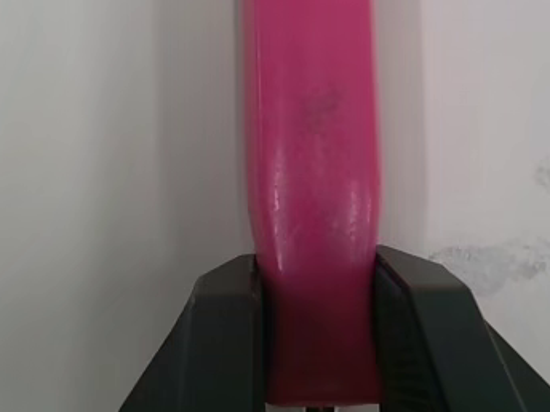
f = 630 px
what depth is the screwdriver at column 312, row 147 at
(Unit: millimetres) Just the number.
90
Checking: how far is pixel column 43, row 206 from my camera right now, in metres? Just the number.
0.104
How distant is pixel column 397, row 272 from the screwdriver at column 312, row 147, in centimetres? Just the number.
2.2
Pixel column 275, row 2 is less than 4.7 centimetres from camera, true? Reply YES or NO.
NO.
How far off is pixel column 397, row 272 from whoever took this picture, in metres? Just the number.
0.082
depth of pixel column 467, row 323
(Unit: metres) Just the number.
0.071
